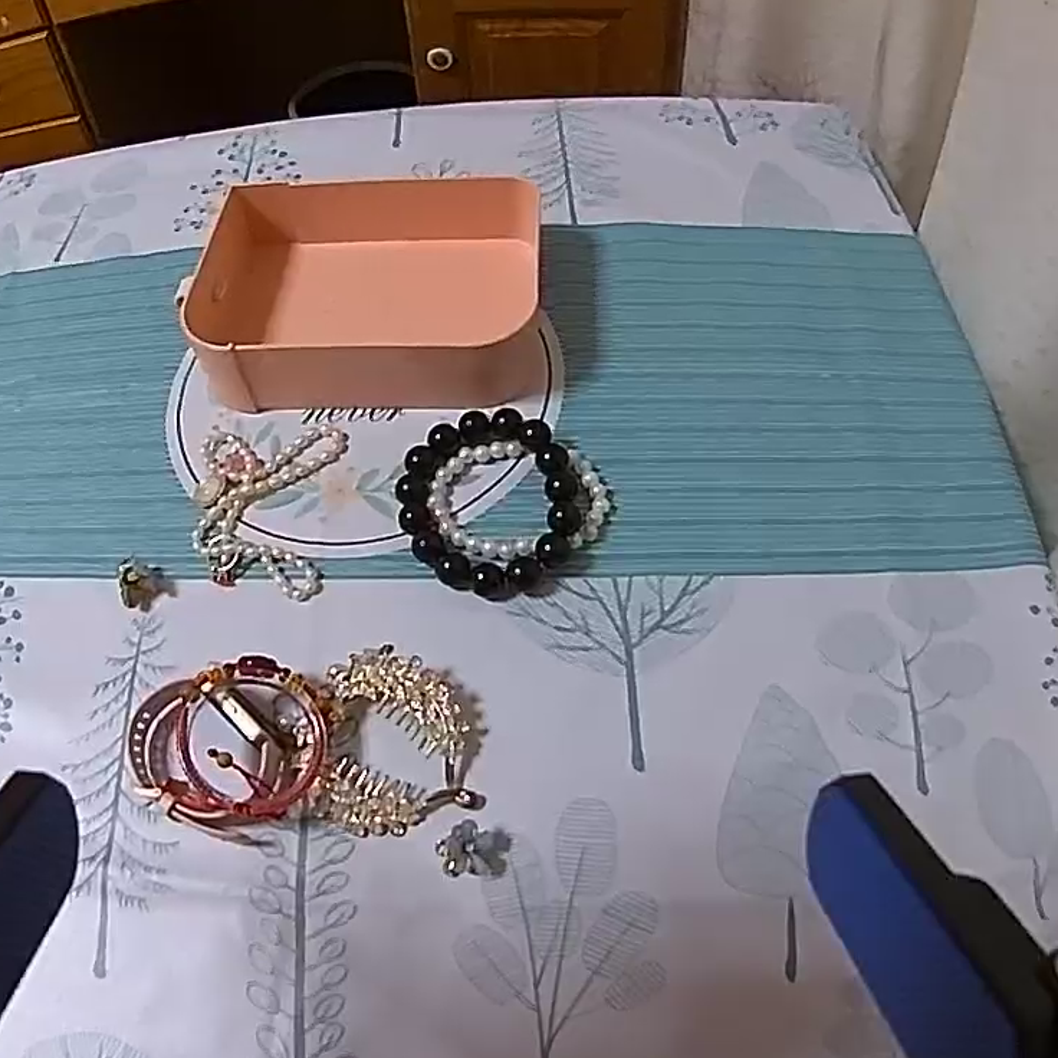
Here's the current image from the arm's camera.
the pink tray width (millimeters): 190
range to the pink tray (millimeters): 473
